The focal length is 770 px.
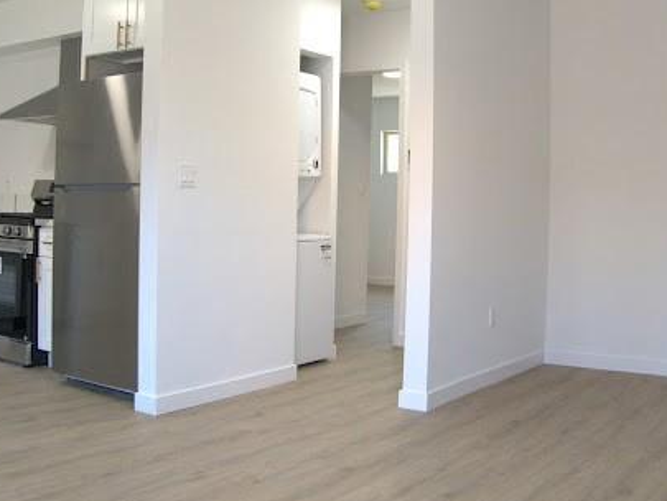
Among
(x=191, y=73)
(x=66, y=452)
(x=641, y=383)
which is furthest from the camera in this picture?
(x=641, y=383)

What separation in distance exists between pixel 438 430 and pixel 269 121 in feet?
6.20

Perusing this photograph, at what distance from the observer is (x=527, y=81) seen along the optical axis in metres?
4.95

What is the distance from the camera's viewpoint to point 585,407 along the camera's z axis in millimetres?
4141

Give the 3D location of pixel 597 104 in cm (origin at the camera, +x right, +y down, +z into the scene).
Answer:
(173, -97, 515)

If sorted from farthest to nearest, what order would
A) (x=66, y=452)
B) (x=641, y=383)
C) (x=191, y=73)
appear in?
1. (x=641, y=383)
2. (x=191, y=73)
3. (x=66, y=452)

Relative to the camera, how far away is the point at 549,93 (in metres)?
5.26

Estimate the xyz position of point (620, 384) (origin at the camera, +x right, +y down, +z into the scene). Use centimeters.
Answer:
(168, 78, 472)

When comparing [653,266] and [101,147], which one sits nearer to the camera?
[101,147]

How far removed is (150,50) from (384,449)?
84.3 inches

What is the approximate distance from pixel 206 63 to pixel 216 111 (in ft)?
0.82

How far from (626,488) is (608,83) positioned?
117 inches

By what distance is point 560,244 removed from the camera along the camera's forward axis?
17.3 ft

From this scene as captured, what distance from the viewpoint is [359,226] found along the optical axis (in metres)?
6.92

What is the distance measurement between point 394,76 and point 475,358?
4.28 metres

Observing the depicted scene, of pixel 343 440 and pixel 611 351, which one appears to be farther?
pixel 611 351

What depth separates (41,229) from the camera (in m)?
4.50

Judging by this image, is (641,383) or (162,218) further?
(641,383)

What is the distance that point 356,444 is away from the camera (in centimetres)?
339

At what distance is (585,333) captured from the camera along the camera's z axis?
5233 millimetres

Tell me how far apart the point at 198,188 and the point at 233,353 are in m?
0.91

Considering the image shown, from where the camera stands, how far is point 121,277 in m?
3.83

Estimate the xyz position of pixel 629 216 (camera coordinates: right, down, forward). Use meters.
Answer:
(1.90, -0.22, 5.08)
